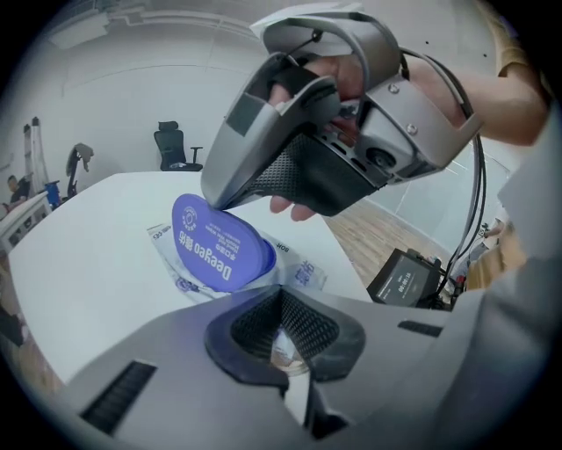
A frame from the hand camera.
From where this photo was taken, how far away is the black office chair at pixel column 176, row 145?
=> 162.0 cm.
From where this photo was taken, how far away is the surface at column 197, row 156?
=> 204.4 cm.
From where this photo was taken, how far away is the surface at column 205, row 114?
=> 172.6 cm.
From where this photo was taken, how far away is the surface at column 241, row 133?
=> 9.1 cm.
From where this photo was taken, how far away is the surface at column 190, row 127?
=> 171.3 cm.
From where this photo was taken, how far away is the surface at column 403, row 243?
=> 180.8 cm.
